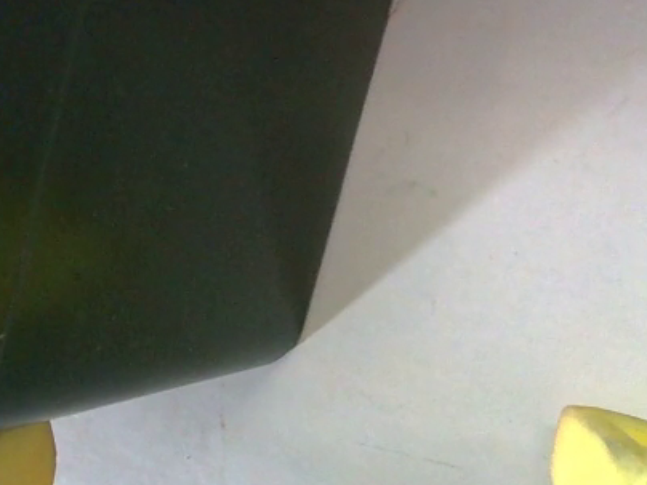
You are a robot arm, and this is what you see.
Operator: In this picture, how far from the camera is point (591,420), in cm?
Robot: 8.8 centimeters from the camera.
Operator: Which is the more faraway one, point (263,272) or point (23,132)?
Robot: Point (263,272) is further.
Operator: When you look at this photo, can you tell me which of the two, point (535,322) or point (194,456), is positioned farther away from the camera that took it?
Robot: The farther one is point (194,456).
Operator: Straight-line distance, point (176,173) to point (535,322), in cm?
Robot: I'd say 6.4 centimeters.
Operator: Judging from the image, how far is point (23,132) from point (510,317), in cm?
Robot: Just about 8.2 centimeters.
